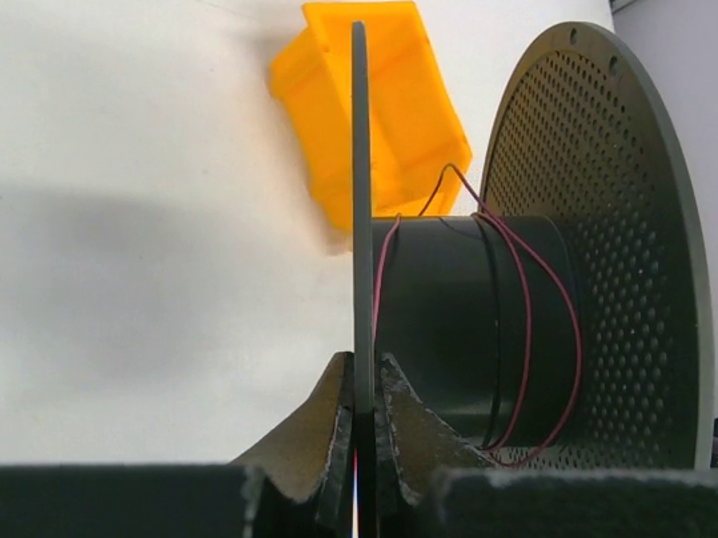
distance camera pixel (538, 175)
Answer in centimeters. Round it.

19 cm

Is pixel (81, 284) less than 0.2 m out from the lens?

no

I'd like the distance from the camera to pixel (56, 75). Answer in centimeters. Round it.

38 cm

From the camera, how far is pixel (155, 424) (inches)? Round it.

15 in

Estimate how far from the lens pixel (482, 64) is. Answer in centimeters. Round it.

67 cm

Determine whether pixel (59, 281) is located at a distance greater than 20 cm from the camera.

yes

